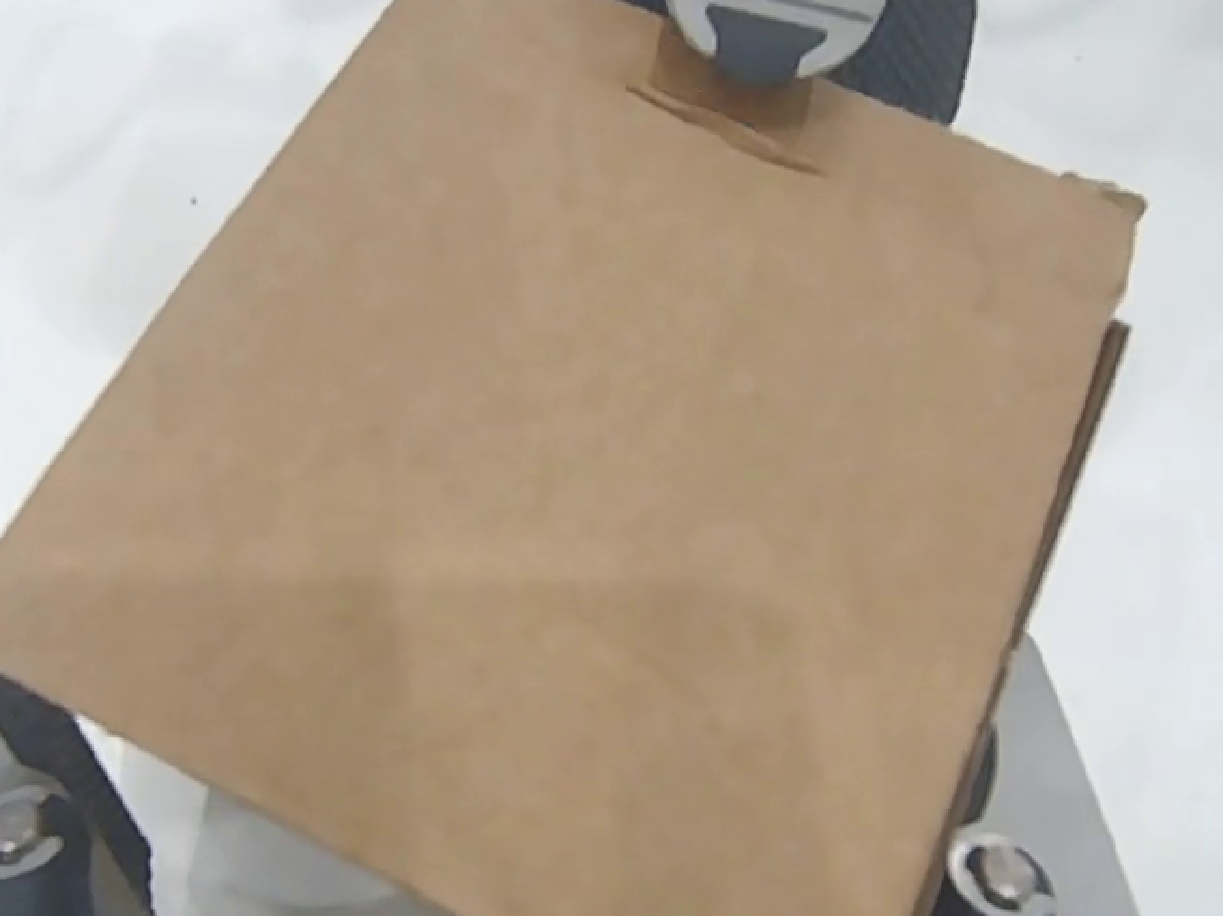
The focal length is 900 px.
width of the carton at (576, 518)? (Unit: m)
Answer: I'd put it at 0.082 m.
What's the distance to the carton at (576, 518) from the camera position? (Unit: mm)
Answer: It's roughly 76 mm from the lens.
